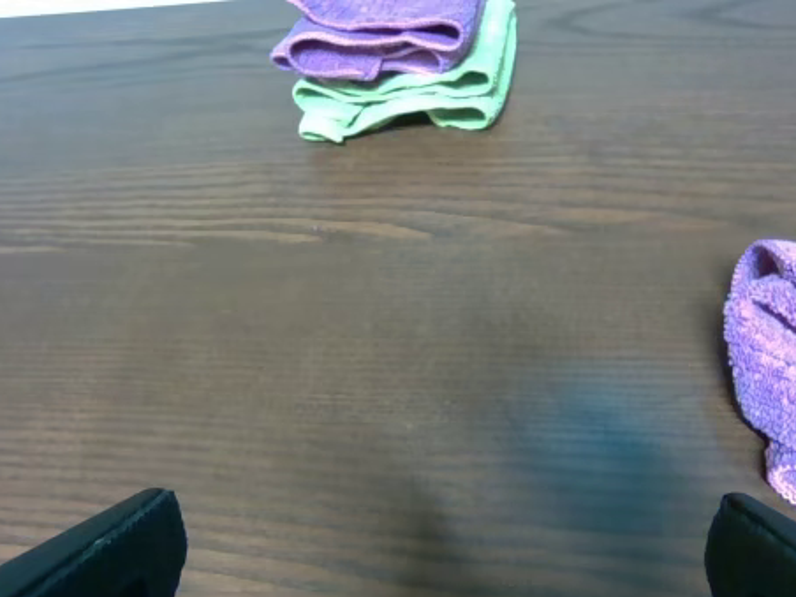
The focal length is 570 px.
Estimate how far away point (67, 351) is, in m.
0.283
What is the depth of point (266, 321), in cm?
28.4
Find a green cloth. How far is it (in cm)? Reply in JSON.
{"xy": [460, 95], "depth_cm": 36.1}
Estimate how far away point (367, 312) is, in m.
0.282
